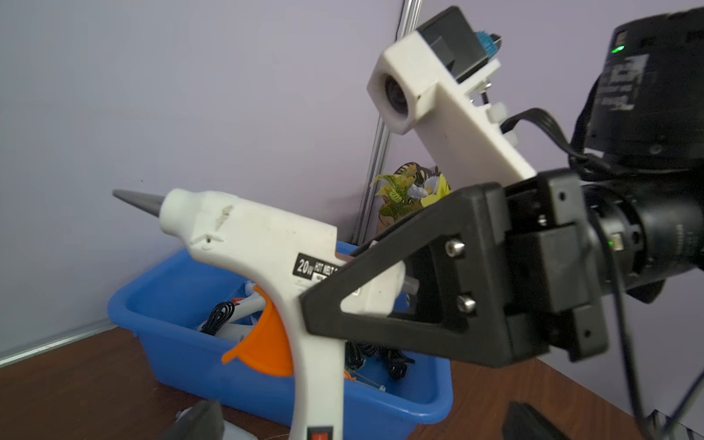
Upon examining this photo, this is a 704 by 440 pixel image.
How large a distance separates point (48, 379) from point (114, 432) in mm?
123

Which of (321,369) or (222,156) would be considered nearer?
(321,369)

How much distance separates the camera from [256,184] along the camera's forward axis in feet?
1.865

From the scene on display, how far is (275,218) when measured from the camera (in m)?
0.124

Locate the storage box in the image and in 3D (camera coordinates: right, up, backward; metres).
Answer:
(207, 375), at (-0.169, -0.170, -0.342)

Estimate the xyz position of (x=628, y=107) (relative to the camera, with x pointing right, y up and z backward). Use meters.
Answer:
(0.123, 0.047, -0.133)

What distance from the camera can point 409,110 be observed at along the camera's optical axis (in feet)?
0.453

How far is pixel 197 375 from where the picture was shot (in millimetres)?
347

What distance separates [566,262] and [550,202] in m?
0.020

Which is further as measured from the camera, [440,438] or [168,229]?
[440,438]

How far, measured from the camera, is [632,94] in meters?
0.131

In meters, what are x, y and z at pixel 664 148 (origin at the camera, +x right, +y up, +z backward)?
(0.132, 0.028, -0.125)

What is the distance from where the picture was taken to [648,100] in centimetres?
12.7

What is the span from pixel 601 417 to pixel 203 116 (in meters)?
0.766

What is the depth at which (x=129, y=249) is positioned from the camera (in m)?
0.445

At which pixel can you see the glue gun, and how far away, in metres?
(254,235), 0.123 metres

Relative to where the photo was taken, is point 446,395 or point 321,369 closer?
point 321,369

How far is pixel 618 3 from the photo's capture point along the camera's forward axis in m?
0.460

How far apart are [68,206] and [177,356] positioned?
22.6 cm
